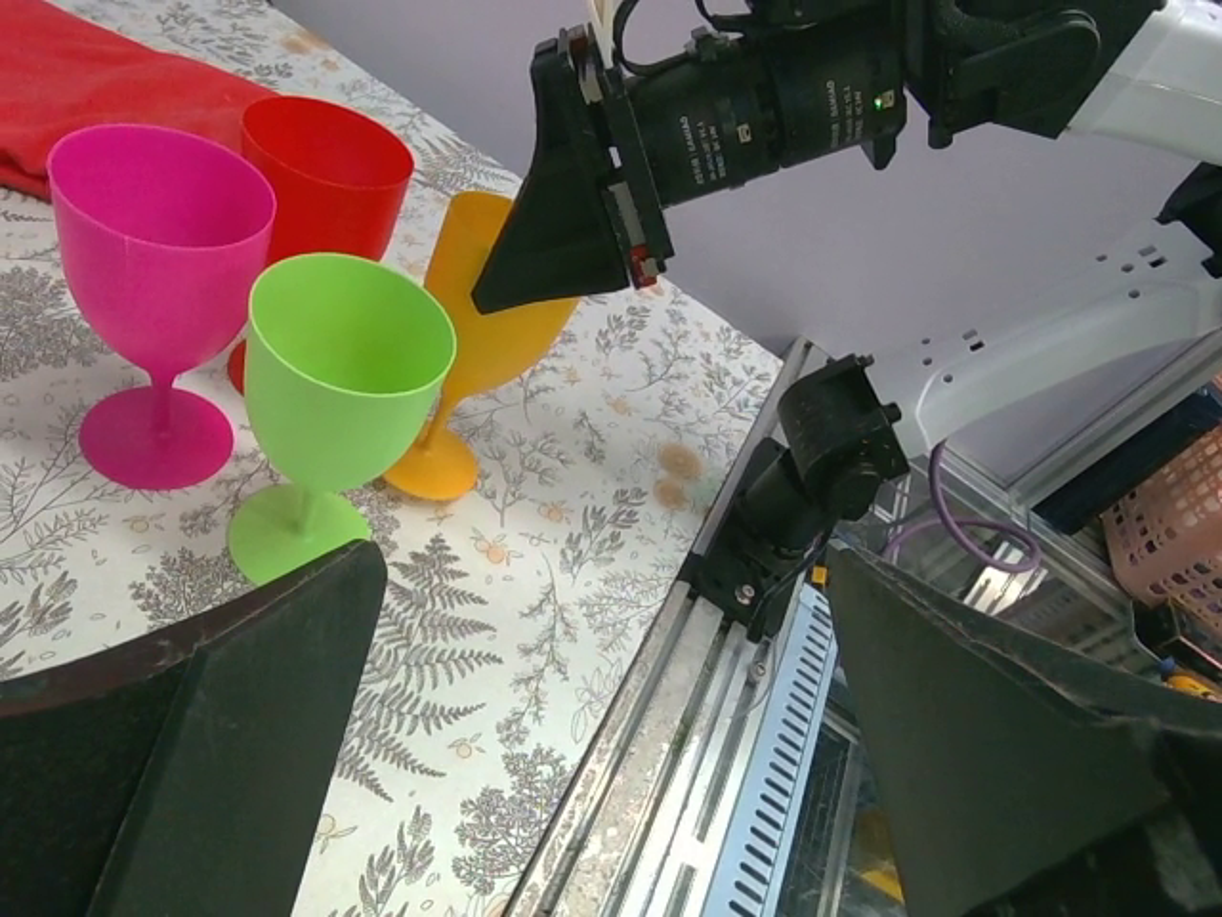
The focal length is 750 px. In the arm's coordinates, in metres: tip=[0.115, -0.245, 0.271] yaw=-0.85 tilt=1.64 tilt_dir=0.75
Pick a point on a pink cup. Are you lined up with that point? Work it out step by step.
Pink cup: pixel (163, 214)
Spot straight below the gripper: (350, 894)
Offset right in the picture ≈ -0.170 m
Offset up in the picture ≈ 0.240 m
Picture right, in the arm's axes = (cos(yaw), sin(yaw)) = (cos(-0.85), sin(-0.85)) = (0.660, -0.751)
Picture up, in the arm's axes = (-sin(yaw), cos(yaw)) = (0.751, 0.660)
Move = offset right * picture right + offset up * picture up = -0.170 * (0.660, -0.751) + 0.240 * (0.751, 0.660) = (0.068, 0.286) m
Goal = tip + move = (0.115, -0.245) + (0.068, 0.286) = (0.183, 0.041) m
Distance to move = sqrt(0.068^2 + 0.286^2) = 0.294 m
Lined up (within 0.02 m)? 0.294 >= 0.02, so no
